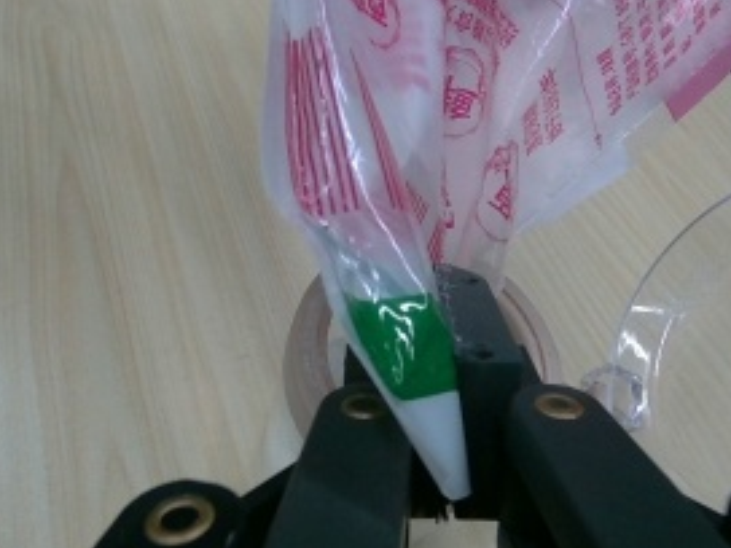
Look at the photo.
How far is pixel (x=649, y=103) from me, looking through this camera in inches?
Answer:
Approximately 5.6 inches.
Tell me the distance from the viewpoint to pixel (x=565, y=312). Give it in inches.
Answer:
It's roughly 12.0 inches from the lens.
Tell me the distance from the viewpoint to pixel (x=520, y=251). Give it in inches.
Answer:
12.6 inches or so.
